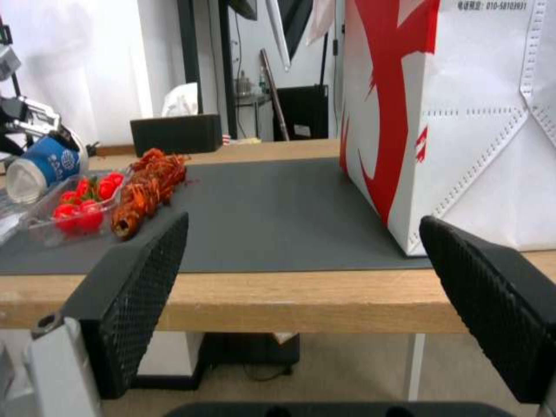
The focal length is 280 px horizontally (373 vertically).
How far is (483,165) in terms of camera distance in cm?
23.5

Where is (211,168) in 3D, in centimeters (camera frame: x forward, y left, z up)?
(61.4, 14.9, 6.5)

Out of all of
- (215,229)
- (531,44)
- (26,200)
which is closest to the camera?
(531,44)

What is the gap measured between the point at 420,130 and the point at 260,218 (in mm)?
202

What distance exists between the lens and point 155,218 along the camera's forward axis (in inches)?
15.06

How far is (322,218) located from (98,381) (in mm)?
293

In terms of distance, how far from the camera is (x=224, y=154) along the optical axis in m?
0.753

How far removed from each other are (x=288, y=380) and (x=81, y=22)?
117.0 cm

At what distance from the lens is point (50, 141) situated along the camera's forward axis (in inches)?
20.17

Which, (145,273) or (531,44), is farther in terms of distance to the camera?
(531,44)

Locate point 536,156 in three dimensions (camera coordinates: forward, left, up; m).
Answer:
(0.234, -0.215, 0.033)

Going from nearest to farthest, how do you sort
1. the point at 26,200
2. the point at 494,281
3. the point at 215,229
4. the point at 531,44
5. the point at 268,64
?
1. the point at 494,281
2. the point at 531,44
3. the point at 215,229
4. the point at 26,200
5. the point at 268,64

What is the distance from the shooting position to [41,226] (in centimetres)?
31.3

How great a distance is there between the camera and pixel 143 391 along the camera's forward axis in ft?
3.712

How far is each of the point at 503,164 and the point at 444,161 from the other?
0.168ft

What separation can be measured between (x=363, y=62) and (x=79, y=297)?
0.317 m

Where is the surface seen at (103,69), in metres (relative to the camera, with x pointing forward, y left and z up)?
(0.806, 0.508, 0.301)

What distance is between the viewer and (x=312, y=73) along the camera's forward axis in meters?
2.734

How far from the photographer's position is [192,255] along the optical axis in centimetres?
29.5

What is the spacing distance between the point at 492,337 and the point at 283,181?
0.420m

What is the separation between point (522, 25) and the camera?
214 mm

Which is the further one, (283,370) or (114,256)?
(283,370)

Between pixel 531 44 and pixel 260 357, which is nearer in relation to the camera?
pixel 531 44
